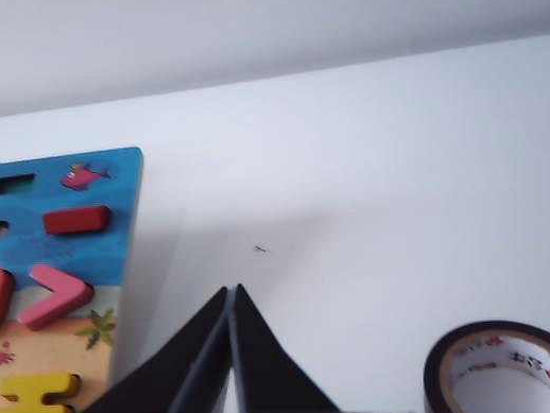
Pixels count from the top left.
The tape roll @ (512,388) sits 20.0 centimeters from the camera.
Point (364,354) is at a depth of 22.6 centimeters.
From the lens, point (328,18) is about 52.4 centimeters away.
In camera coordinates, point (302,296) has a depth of 26.1 centimeters.
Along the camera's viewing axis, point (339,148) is 38.5 centimeters out.
